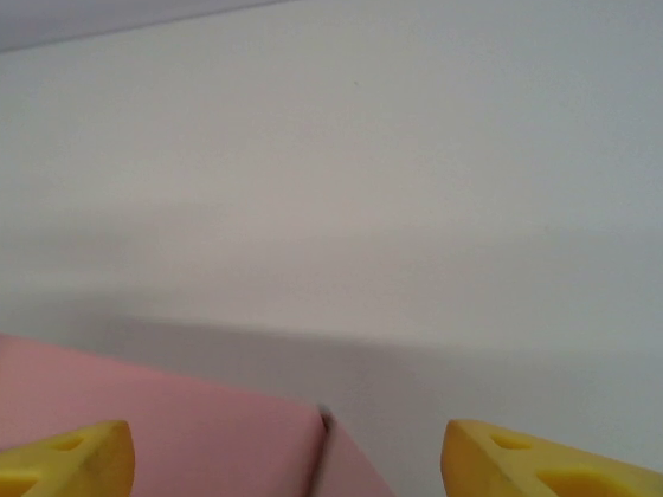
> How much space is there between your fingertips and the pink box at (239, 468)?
I'd put it at 3.9 centimeters.
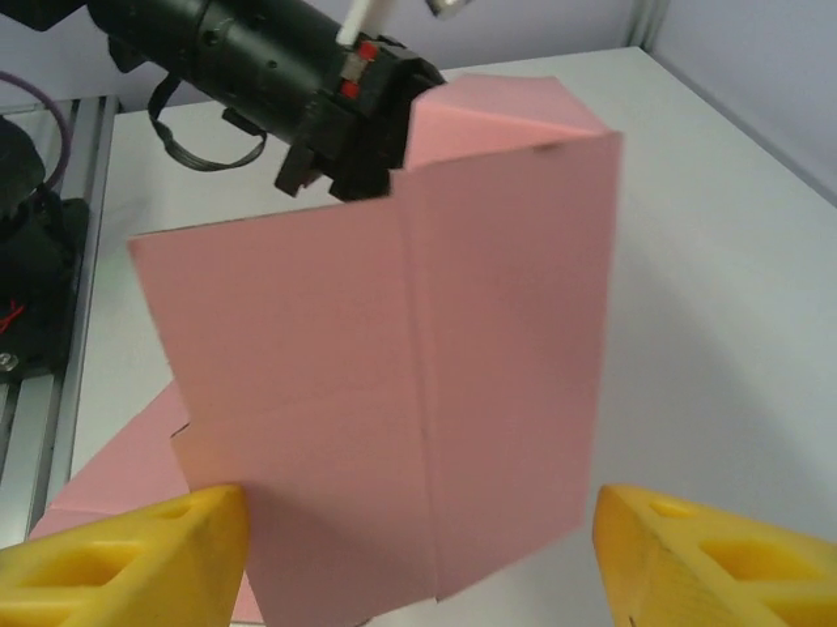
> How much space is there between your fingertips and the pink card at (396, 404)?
I'd put it at 1.9 centimeters.
